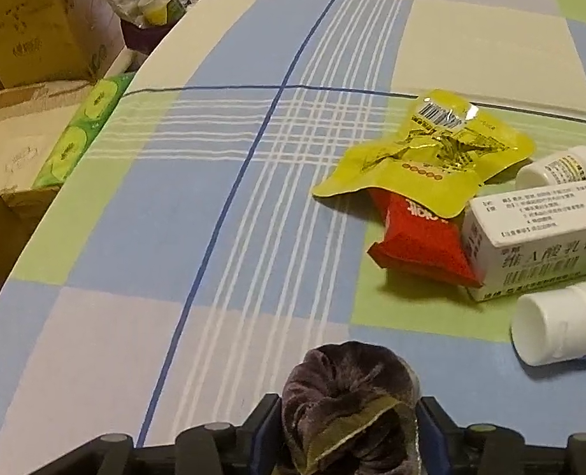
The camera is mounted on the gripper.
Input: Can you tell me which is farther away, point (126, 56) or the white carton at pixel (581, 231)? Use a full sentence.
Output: Of point (126, 56) and the white carton at pixel (581, 231), the one farther from the camera is point (126, 56).
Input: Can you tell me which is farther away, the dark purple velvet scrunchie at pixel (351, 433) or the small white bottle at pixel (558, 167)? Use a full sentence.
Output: Of the dark purple velvet scrunchie at pixel (351, 433) and the small white bottle at pixel (558, 167), the one farther from the camera is the small white bottle.
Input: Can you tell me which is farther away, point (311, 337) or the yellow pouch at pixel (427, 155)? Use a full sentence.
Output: Of point (311, 337) and the yellow pouch at pixel (427, 155), the one farther from the camera is the yellow pouch at pixel (427, 155).
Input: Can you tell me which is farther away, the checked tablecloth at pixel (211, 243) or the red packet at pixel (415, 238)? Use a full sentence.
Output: Of the checked tablecloth at pixel (211, 243) and the red packet at pixel (415, 238), the one farther from the camera is the checked tablecloth.
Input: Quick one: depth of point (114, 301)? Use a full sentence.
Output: Looking through the camera, point (114, 301) is about 21.1 centimetres away.
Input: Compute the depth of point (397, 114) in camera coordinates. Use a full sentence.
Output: From the lens, point (397, 114) is about 27.5 centimetres away.
